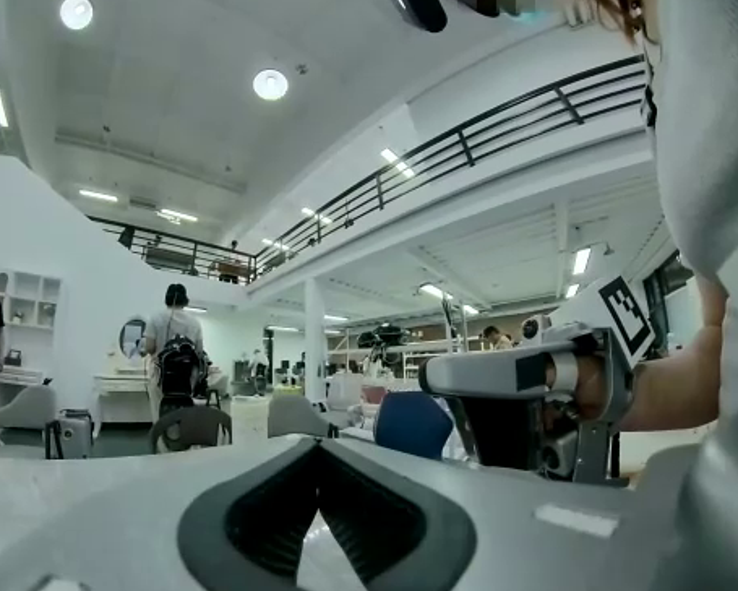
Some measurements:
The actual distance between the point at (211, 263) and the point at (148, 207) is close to 3.25m.
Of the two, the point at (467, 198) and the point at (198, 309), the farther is the point at (198, 309).
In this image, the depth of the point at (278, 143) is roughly 4.96m.
